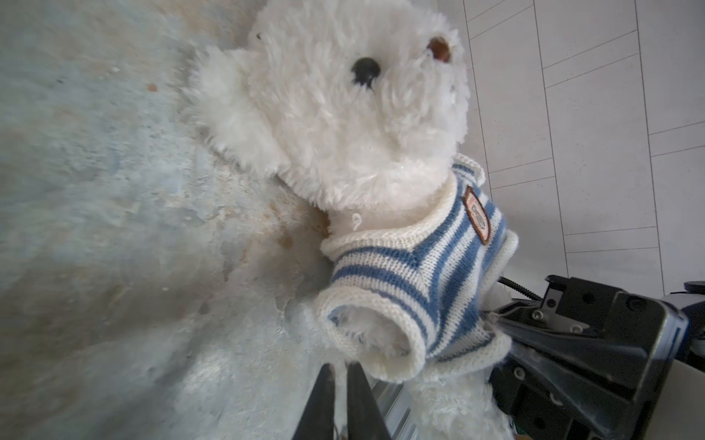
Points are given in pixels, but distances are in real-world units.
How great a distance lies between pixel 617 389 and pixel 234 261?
0.655ft

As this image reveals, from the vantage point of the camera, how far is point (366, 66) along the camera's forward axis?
0.12m

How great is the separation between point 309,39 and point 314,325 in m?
0.15

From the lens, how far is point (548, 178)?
0.54m

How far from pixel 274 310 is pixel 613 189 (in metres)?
0.68

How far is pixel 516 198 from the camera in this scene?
580mm

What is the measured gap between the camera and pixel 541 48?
507 mm

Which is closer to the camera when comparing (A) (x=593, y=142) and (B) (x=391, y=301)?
(B) (x=391, y=301)

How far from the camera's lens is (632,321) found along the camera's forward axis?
13.0cm

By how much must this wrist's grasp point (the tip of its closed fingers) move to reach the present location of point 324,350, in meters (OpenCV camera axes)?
(-0.010, 0.025, 0.077)

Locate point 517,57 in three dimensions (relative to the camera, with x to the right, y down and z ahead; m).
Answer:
(0.383, -0.357, 0.532)

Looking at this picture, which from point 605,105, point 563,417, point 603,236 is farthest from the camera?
point 603,236

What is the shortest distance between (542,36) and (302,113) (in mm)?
660

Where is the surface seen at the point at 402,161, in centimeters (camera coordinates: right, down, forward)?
(3.2, -3.5, 12.5)

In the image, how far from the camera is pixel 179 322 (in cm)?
10.8

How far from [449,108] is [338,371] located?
0.561 feet

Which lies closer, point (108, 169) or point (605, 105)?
point (108, 169)

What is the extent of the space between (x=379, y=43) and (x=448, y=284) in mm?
118

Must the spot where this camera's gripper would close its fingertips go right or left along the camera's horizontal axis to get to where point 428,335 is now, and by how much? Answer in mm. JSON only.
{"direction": "right", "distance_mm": 42}

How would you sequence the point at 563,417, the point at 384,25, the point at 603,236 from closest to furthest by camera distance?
the point at 384,25 < the point at 563,417 < the point at 603,236

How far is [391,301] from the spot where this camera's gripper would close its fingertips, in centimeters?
3.5

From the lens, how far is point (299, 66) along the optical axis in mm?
118

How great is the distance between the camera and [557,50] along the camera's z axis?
1.623 feet

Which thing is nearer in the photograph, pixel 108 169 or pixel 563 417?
pixel 108 169

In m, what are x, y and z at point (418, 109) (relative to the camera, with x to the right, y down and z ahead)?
(0.036, -0.054, 0.113)

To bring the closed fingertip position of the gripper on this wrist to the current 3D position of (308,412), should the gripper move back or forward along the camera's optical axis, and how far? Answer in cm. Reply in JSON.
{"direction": "back", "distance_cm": 2.7}

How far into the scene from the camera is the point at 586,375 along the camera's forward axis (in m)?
0.12
